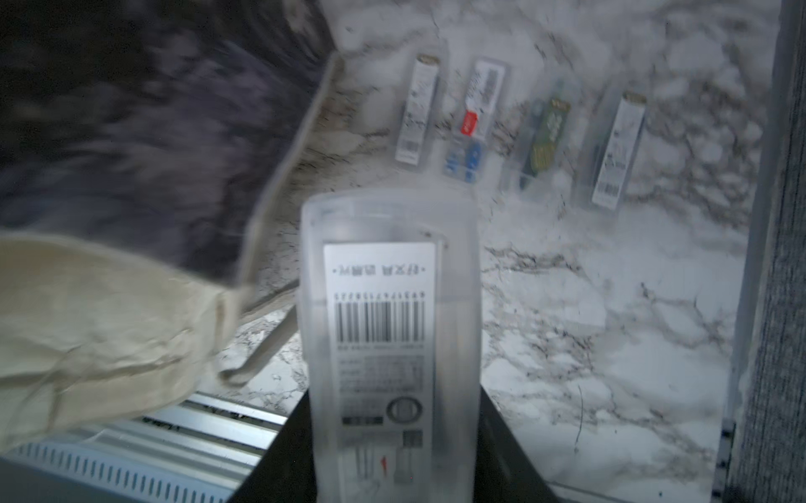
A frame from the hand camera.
Operator: Can you tell how far the barcode label at 387,320 is from the camera?
[a] 15 mm
[b] 32 mm
[c] 68 mm
[d] 7 mm
Robot: c
Operator: real length of the barcode label at 387,320?
[a] 103 mm
[b] 47 mm
[c] 21 mm
Robot: c
